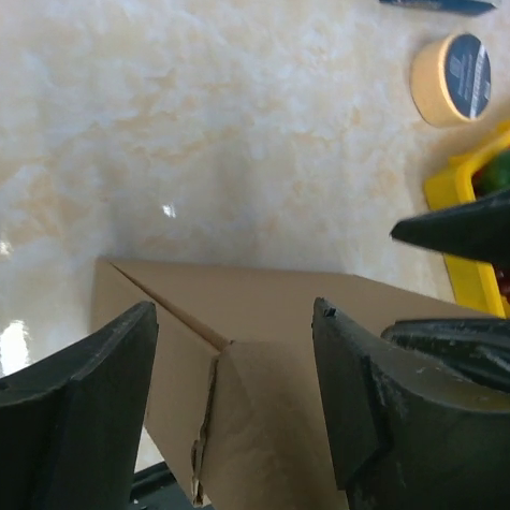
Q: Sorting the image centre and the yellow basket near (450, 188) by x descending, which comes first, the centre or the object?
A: the object
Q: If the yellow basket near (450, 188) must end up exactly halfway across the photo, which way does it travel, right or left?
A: left
